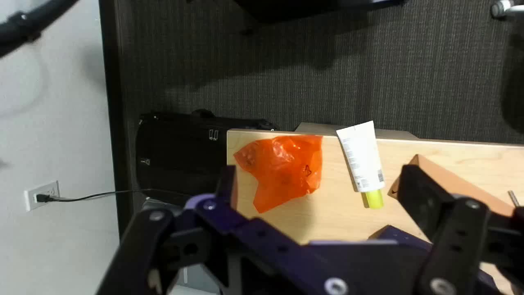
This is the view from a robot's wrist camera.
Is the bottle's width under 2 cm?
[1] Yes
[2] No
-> [2]
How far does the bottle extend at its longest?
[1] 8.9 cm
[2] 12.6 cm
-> [2]
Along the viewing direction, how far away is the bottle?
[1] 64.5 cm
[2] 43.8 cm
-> [2]
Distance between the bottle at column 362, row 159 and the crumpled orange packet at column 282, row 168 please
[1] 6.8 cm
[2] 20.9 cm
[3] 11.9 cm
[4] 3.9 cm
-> [3]
